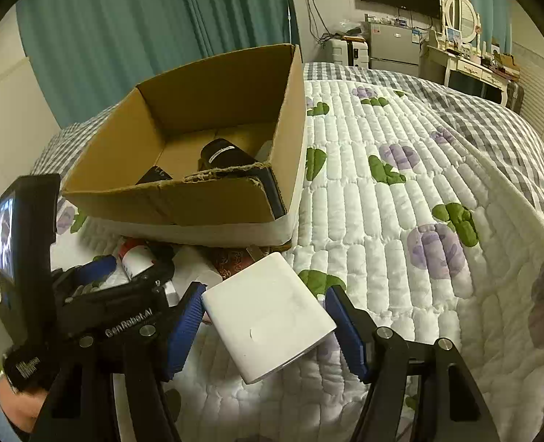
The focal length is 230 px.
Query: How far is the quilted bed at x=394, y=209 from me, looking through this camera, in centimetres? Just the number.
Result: 17.0
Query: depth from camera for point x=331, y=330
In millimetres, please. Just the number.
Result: 88
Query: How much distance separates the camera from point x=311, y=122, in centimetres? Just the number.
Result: 27.9
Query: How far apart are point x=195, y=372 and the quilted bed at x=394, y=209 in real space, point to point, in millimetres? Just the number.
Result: 210
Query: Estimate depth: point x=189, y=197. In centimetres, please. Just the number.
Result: 12.7
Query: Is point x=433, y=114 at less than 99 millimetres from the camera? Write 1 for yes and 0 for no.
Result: 0
